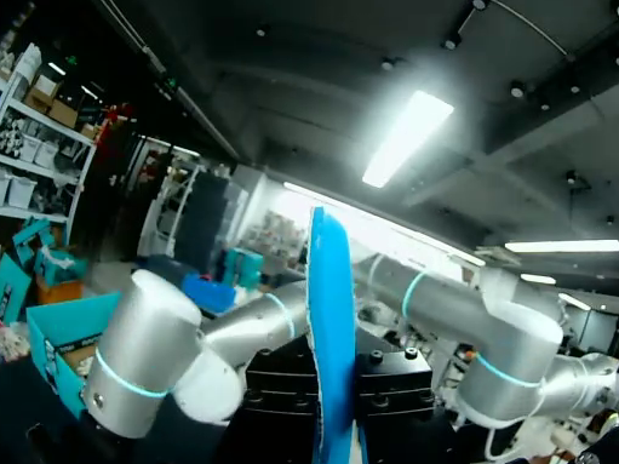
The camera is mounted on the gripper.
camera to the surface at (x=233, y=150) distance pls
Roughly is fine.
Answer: 4.88 metres.
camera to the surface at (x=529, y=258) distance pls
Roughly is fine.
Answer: 3.79 metres.
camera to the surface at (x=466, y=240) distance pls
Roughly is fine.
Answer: 4.66 metres.
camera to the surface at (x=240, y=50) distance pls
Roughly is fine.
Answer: 2.65 metres.
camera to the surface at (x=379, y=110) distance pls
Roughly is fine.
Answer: 2.78 metres.
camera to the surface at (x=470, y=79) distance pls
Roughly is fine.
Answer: 1.64 metres.
